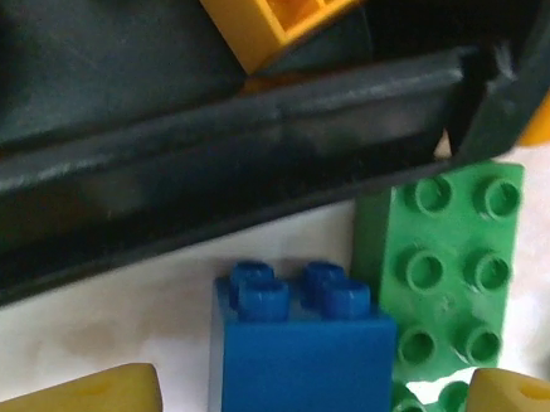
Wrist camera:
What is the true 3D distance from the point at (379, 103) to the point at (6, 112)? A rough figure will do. 7 cm
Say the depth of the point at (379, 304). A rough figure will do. 10 cm
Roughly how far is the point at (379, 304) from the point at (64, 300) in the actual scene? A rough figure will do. 7 cm
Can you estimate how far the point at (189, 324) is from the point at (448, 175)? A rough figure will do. 7 cm
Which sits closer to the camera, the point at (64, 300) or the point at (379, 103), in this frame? the point at (379, 103)
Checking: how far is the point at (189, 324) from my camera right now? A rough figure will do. 12 cm
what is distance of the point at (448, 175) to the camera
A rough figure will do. 10 cm
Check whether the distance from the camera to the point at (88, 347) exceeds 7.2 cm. yes
